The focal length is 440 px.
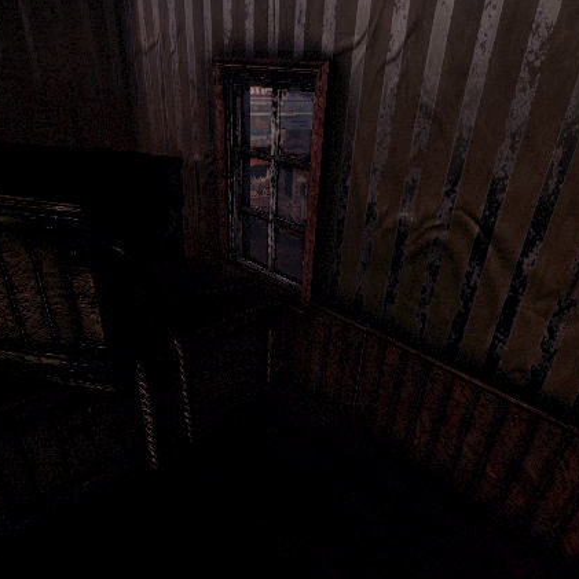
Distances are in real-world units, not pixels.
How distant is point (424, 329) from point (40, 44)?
3.61 meters

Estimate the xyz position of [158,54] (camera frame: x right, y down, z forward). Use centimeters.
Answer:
(-104, -186, 371)

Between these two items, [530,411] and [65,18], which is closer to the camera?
[530,411]

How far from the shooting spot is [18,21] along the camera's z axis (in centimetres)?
347

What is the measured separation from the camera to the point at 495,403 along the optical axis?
2317 millimetres

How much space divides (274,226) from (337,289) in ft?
2.37

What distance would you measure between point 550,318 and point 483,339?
353mm

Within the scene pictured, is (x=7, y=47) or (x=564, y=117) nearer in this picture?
(x=564, y=117)

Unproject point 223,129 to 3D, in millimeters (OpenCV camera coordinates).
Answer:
(-472, -1130, 3283)

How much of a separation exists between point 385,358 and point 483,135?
1.37 m

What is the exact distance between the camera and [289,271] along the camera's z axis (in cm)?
1816

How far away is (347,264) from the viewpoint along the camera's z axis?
2865 mm

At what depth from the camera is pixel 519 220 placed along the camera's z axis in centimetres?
205

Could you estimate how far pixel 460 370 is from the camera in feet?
7.97

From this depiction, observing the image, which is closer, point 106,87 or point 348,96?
point 348,96

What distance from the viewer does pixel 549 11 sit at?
180cm

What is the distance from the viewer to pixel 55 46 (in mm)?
3682

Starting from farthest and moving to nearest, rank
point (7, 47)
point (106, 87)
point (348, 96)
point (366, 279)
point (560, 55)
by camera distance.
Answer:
point (106, 87) → point (7, 47) → point (366, 279) → point (348, 96) → point (560, 55)

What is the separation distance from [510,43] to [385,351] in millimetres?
1676

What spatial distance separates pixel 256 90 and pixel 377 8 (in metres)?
22.2

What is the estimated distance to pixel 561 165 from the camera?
188 centimetres

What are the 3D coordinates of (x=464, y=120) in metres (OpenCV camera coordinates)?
(0.81, -0.77, 2.12)

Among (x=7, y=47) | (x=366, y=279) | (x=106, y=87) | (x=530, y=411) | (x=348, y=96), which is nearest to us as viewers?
(x=530, y=411)
